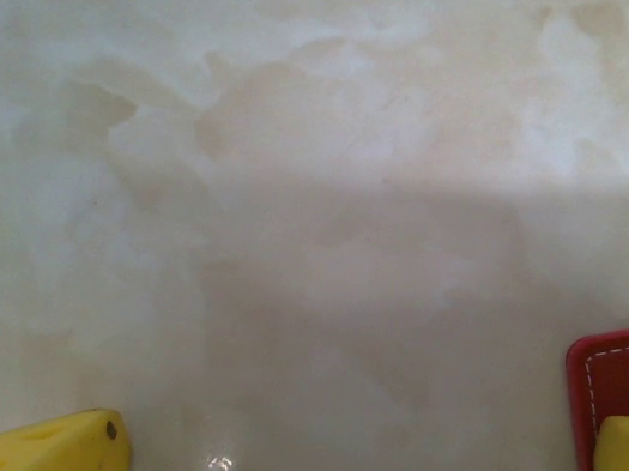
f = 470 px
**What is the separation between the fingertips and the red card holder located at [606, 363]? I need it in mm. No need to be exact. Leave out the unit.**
52

